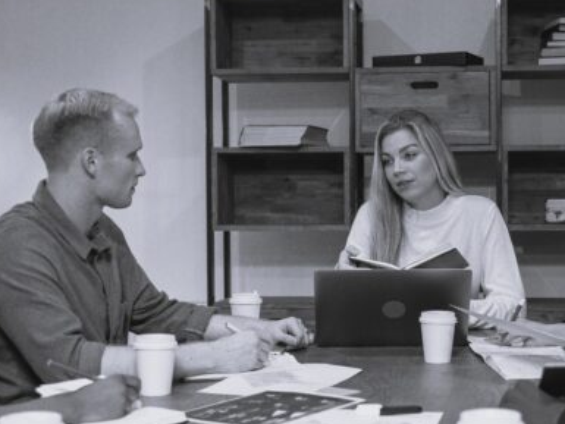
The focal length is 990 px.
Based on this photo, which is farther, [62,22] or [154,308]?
[62,22]

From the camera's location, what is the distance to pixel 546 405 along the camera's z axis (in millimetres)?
1262

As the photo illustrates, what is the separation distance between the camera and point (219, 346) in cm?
182

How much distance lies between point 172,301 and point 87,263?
1.36ft

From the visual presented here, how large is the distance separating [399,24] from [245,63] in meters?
0.65

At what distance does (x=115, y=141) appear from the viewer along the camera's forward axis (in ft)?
7.20

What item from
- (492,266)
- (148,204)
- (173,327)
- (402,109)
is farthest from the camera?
(148,204)

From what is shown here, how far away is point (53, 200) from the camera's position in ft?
6.94

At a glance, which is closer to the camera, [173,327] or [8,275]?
[8,275]

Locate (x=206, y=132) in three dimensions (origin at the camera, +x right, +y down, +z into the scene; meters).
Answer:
(-0.31, -0.33, 4.13)

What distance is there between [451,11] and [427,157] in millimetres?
1193

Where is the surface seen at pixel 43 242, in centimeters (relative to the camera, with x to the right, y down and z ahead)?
(-45, 6, 195)

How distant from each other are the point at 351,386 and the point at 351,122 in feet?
6.93

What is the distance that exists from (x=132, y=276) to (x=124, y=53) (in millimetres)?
2088

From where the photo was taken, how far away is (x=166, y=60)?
4237 mm

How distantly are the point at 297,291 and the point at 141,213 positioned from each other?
743 millimetres

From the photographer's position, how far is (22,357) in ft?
6.23

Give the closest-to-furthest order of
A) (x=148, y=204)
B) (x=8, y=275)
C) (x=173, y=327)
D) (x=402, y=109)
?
(x=8, y=275) < (x=173, y=327) < (x=402, y=109) < (x=148, y=204)

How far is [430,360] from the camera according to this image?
1.92 m

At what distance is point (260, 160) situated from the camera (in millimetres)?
4044

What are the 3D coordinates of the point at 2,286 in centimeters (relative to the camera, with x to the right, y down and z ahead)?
(-51, 14, 186)

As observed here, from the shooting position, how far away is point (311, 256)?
4.11 metres

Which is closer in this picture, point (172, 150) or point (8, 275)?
point (8, 275)
